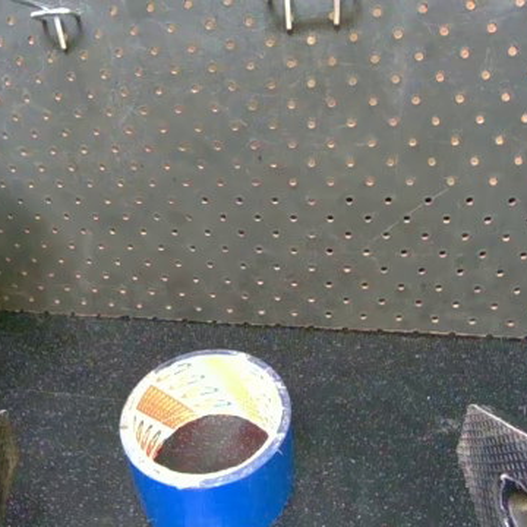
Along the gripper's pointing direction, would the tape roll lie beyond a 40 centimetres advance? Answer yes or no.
No
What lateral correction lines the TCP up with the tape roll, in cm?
Left by 2.4 centimetres
